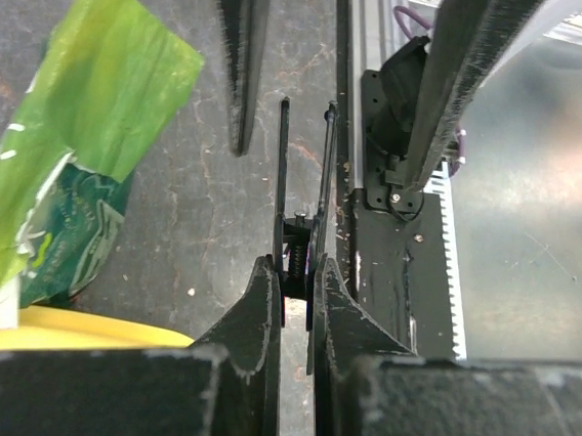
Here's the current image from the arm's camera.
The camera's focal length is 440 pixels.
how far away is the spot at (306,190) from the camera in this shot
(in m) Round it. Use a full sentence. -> The camera is separated from the spot at (306,190) by 0.51 m.
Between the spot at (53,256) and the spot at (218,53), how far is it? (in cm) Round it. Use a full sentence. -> Going straight from the spot at (218,53) to the spot at (53,256) covers 34 cm.
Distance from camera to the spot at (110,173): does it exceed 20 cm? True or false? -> true
